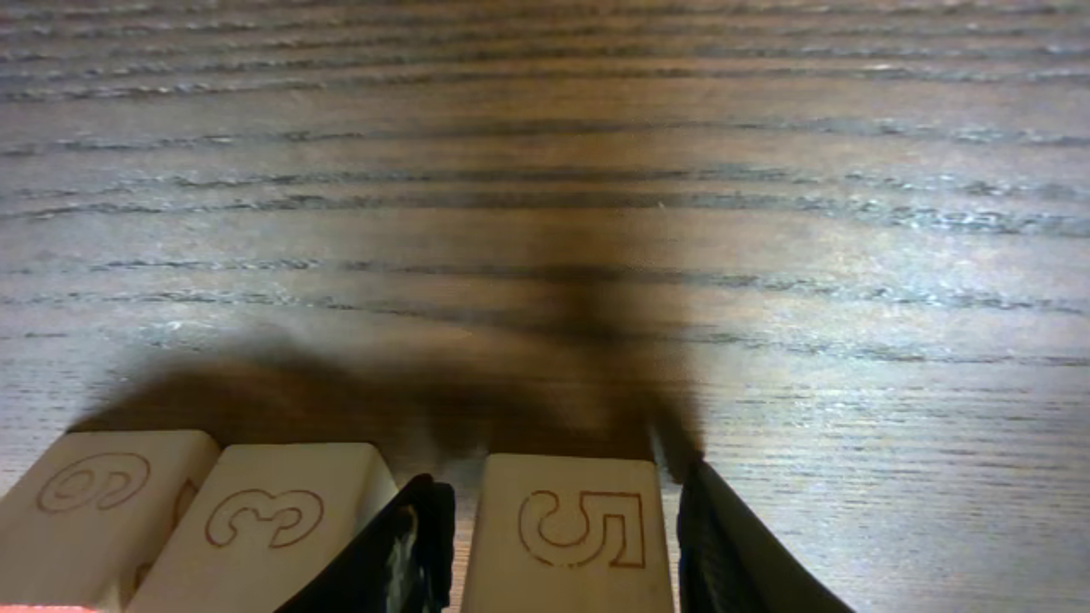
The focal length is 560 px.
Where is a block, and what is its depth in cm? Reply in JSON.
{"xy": [569, 533], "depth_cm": 8.2}
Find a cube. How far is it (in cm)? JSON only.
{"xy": [290, 499], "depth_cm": 8.5}
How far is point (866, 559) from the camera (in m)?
0.110
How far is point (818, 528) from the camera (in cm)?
10.5
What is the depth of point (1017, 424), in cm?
8.5
